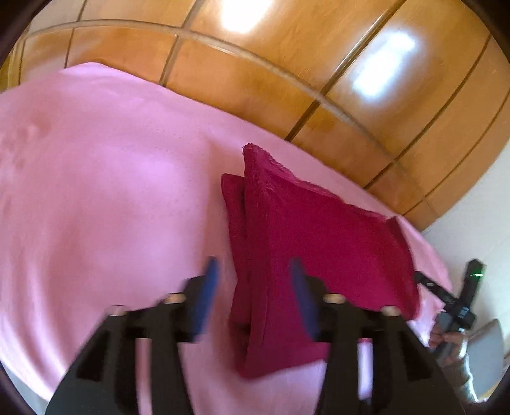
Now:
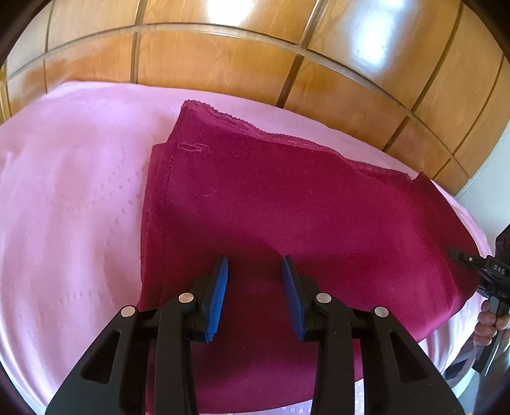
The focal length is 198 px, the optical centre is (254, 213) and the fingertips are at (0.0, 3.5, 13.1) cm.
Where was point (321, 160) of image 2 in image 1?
[330, 203]
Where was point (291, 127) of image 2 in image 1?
[302, 167]
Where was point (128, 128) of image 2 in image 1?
[179, 143]
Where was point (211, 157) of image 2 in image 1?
[276, 197]
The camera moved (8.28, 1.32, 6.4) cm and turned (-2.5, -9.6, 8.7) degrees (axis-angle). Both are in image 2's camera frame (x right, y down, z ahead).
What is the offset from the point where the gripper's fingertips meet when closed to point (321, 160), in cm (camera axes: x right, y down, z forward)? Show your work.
Match in image 1: (330, 203)
Lens distortion: small
Corrected for the turn = (330, 203) rotated by (2.5, 9.6, -8.7) degrees = (368, 178)
Parallax in x = 368 - 321 = 47 px
Pixels from centre = 368 - 254 = 114 px
Depth = (focal length · move right - pixels from centre · move ahead) / parallax = (198 · 8.28 - 114 · 6.4) / 47 = (1639.44 - 729.6) / 47 = 909.84 / 47 = 19.4 cm
Right of the camera ≈ 7.0 cm
Down from the camera ≈ -5.6 cm
Offset = (right, down, depth) - fingertips = (7.0, -5.6, 19.4) - (0.0, 3.5, 13.1) = (7.0, -9.1, 6.3) cm
Between the fingers? no
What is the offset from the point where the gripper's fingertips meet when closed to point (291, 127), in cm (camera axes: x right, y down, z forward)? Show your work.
Match in image 1: (302, 167)
Lens distortion: small
Corrected for the turn = (302, 167) rotated by (2.5, 9.6, -8.7) degrees = (331, 145)
Parallax in x = 331 - 291 = 40 px
Pixels from centre = 331 - 254 = 77 px
Depth = (focal length · move right - pixels from centre · move ahead) / parallax = (198 · 8.28 - 77 · 6.4) / 40 = (1639.44 - 492.8) / 40 = 1146.64 / 40 = 28.7 cm
Right of the camera ≈ 5.7 cm
Down from the camera ≈ -13.5 cm
Offset = (right, down, depth) - fingertips = (5.7, -13.5, 28.7) - (0.0, 3.5, 13.1) = (5.7, -17.0, 15.6) cm
Between the fingers? no
